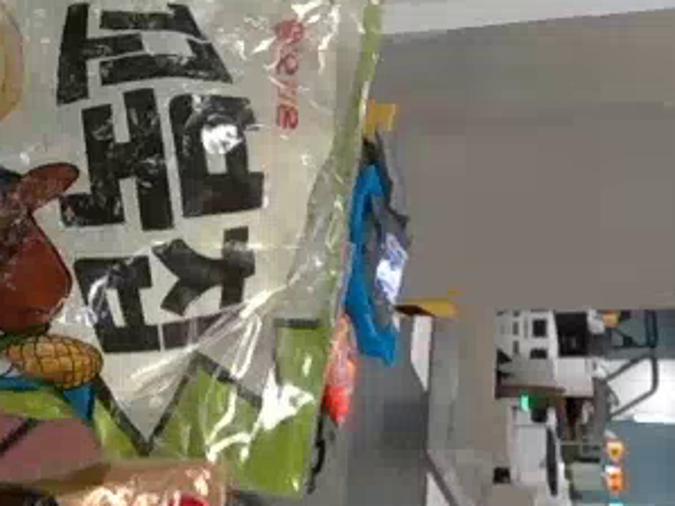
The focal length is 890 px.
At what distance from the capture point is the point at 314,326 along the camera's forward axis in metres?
0.262

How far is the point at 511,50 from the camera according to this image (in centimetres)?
174.7

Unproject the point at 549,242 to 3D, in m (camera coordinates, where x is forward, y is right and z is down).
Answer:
(2.049, 0.483, -0.024)

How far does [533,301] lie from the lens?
226.5cm

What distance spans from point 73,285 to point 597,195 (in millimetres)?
1766

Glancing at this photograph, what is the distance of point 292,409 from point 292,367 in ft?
0.040

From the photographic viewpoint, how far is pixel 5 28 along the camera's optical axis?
24.4 centimetres

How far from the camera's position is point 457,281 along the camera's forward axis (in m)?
2.242

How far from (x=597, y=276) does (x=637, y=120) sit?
547mm

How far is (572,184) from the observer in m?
1.860

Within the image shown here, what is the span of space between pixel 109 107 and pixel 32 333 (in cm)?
6.5

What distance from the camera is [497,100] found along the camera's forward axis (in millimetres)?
1743

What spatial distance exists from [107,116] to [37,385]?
75 mm

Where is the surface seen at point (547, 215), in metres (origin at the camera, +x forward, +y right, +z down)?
(1.962, 0.458, -0.083)

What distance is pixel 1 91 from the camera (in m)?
0.239

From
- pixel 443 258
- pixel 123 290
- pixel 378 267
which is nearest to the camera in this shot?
pixel 123 290

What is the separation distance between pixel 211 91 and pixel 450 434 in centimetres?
616.5

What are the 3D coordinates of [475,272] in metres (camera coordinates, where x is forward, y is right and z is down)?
(2.199, 0.336, 0.046)

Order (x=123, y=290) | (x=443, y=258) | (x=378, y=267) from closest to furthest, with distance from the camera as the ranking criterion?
(x=123, y=290) < (x=378, y=267) < (x=443, y=258)

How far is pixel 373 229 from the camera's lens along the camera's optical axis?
1.551 m

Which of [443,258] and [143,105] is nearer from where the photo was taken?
[143,105]

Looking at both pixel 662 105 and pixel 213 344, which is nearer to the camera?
pixel 213 344

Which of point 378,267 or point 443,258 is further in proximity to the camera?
point 443,258
